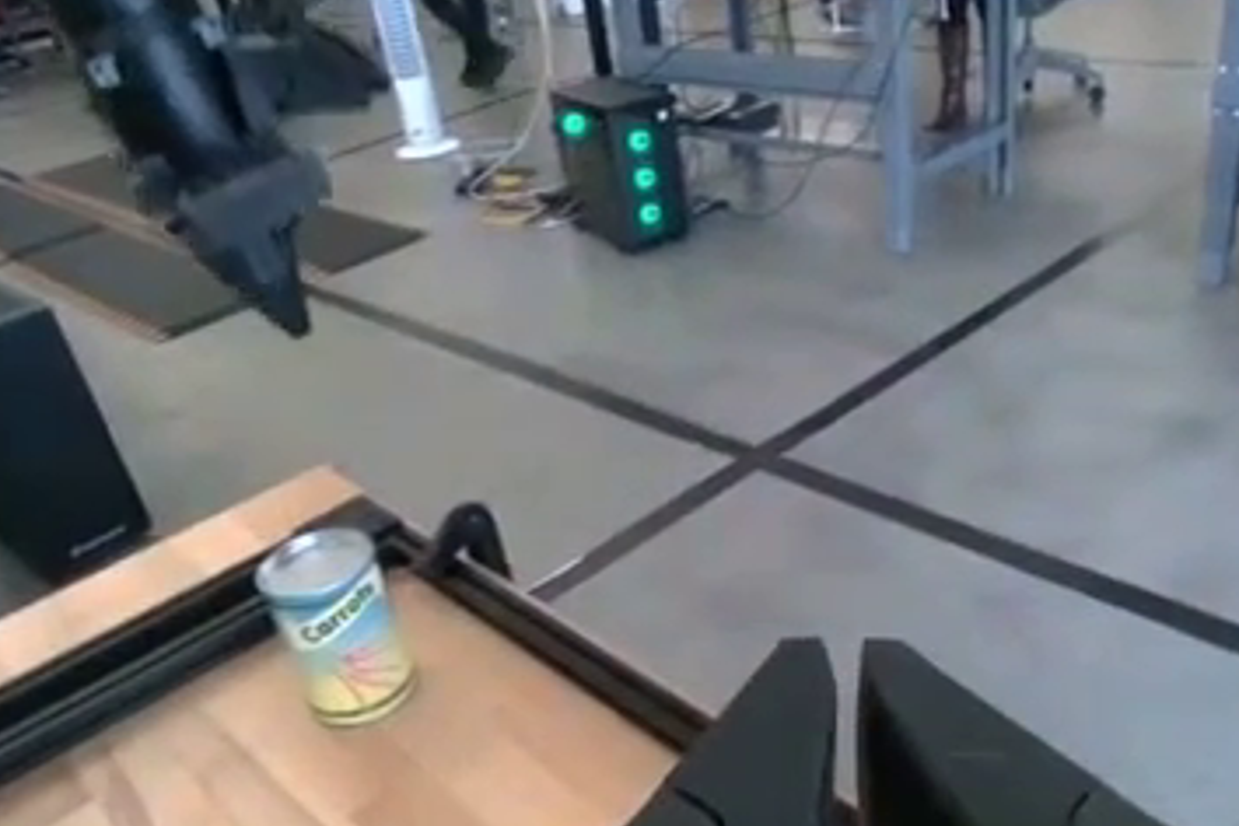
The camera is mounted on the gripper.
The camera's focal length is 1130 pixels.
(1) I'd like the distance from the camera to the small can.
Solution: Roughly 631 mm from the viewpoint.
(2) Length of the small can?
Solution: I'd put the small can at 117 mm.
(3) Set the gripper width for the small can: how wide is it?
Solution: About 60 mm, judging by the image.
